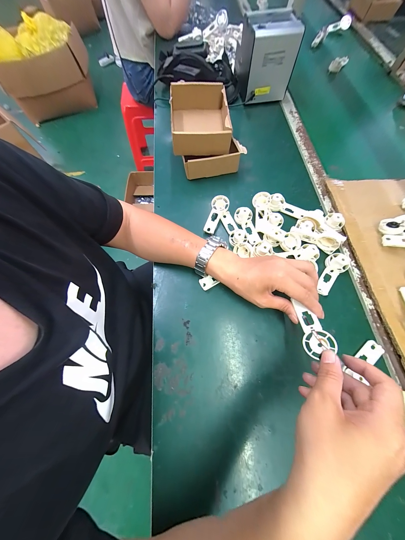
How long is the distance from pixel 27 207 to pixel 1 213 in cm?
3.1

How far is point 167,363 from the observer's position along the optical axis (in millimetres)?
314

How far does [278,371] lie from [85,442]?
28.2cm

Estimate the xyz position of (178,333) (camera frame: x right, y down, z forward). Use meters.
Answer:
(-0.045, 0.119, 0.333)

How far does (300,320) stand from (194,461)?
10.58 inches

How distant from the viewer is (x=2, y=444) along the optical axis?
131 millimetres

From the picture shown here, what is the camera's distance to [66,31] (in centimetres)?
131.5

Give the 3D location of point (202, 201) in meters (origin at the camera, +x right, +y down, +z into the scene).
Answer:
(-0.001, -0.171, 0.443)

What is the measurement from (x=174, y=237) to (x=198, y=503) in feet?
1.298

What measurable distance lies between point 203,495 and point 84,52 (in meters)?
2.688

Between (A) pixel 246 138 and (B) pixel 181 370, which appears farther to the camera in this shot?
(A) pixel 246 138

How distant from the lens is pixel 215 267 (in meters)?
0.302

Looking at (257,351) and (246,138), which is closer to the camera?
(257,351)

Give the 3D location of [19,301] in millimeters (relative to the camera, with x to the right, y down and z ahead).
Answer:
(-172, 29, 168)

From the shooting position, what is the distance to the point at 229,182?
1.526 ft

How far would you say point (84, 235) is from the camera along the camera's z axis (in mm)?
268

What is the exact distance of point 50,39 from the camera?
1.280m

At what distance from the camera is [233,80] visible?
1.798ft

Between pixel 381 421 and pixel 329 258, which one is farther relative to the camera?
pixel 329 258

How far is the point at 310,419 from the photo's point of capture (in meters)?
0.165

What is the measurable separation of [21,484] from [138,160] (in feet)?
5.032

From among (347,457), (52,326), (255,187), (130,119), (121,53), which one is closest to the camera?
(347,457)

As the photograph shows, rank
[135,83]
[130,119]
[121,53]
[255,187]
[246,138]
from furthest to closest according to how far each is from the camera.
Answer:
[130,119] → [135,83] → [121,53] → [246,138] → [255,187]
